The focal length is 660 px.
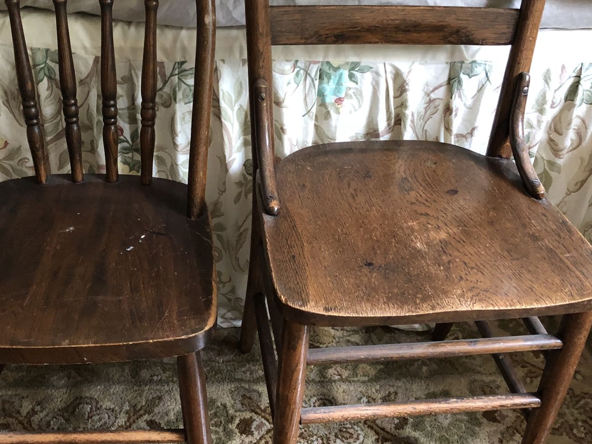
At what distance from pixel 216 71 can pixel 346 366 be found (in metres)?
0.58

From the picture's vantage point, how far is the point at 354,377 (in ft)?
3.93

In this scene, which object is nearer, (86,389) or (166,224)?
(166,224)

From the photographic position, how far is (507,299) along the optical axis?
74cm

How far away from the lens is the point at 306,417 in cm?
84

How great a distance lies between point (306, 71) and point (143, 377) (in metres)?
0.60

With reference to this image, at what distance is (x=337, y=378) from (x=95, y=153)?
58 centimetres

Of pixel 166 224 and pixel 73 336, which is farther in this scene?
pixel 166 224

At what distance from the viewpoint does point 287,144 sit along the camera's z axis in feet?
3.49

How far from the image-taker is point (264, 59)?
88 centimetres

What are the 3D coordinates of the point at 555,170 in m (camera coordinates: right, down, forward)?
(0.45, -0.09, 1.17)

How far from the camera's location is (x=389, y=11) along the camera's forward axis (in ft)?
2.97

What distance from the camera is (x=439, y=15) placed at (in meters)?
0.92

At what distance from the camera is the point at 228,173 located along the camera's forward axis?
3.58ft

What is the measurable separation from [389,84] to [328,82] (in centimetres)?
10

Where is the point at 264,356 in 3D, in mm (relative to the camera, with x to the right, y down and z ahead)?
(-46, 197, 964)

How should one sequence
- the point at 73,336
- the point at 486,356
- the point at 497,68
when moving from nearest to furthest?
the point at 73,336 < the point at 497,68 < the point at 486,356

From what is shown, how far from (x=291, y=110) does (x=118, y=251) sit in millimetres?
366

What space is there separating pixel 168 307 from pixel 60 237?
8.1 inches

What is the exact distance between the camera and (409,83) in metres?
1.04

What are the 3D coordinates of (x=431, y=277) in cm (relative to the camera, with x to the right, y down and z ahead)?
(16, 6, 76)

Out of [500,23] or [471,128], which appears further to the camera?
[471,128]

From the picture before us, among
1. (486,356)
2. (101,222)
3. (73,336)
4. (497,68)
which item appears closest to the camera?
(73,336)
